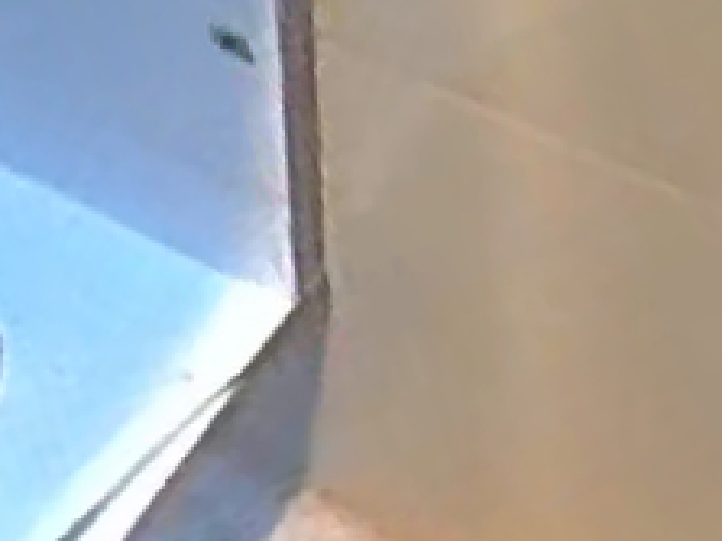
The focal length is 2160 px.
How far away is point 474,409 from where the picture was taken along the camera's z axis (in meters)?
0.840

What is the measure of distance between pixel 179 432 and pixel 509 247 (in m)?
0.135

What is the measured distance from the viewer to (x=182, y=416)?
2.535 ft

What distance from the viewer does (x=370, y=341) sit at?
0.843 m

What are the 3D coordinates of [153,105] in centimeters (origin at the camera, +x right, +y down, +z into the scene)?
(-7.4, -5.9, 76.8)

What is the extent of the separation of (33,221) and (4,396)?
0.247 feet

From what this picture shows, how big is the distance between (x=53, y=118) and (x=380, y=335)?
0.495ft

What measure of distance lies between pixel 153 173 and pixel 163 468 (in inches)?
4.23

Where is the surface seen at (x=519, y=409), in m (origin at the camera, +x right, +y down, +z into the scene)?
(0.060, 0.053, 0.830)

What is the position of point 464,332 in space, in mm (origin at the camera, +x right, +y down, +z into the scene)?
(38, 23, 810)

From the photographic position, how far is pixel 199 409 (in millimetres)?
776

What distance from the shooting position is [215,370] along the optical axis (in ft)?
2.557

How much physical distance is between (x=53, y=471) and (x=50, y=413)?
0.90 inches

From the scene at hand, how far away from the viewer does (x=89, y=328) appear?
0.785m

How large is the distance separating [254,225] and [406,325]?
88 millimetres

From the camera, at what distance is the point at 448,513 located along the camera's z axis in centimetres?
89.0

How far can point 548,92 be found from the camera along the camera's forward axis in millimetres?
676

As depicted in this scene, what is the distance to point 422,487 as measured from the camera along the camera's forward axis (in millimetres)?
881
